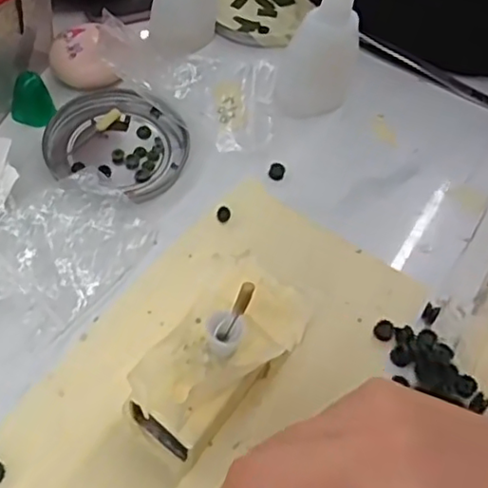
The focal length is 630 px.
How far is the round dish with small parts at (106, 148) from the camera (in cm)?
35.7
